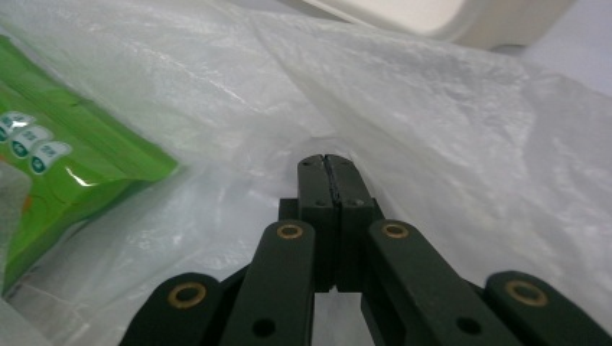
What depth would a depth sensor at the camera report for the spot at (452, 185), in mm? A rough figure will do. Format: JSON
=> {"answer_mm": 95}
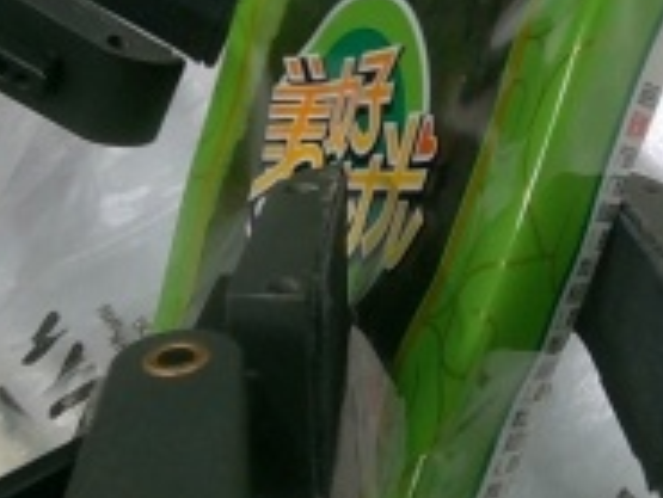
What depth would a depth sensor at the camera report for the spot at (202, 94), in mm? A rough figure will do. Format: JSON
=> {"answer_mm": 220}
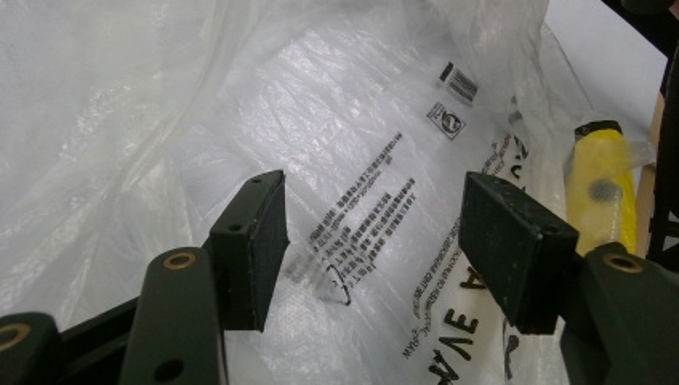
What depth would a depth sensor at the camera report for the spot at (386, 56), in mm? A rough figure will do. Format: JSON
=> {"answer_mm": 212}
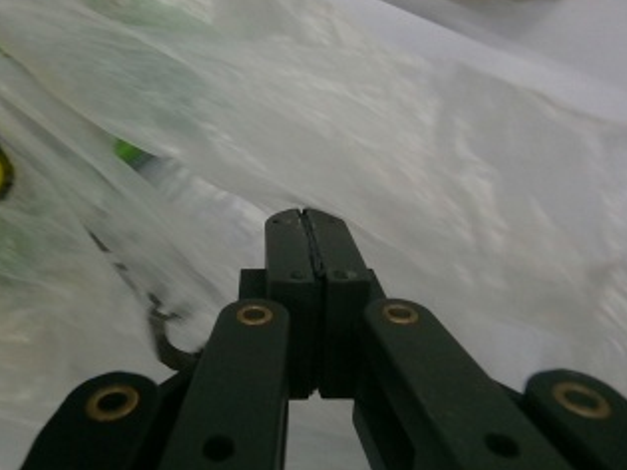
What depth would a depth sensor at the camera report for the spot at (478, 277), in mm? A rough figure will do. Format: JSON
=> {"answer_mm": 150}
